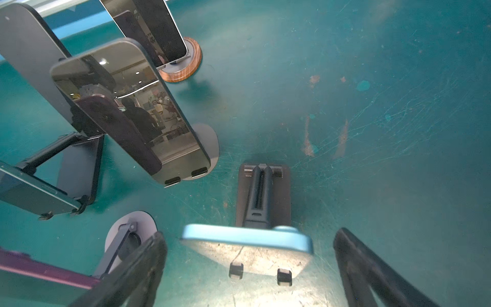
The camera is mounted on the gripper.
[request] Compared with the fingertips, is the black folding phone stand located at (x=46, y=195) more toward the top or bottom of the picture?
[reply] Top.
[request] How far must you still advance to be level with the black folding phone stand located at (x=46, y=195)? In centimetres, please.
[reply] 10.8 centimetres.
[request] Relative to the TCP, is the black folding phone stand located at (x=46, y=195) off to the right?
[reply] No.
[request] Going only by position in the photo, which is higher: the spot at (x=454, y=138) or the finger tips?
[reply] The spot at (x=454, y=138).
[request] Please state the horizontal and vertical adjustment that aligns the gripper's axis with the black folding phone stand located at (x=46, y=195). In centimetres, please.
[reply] 25.3 centimetres left, then 7.0 centimetres down.
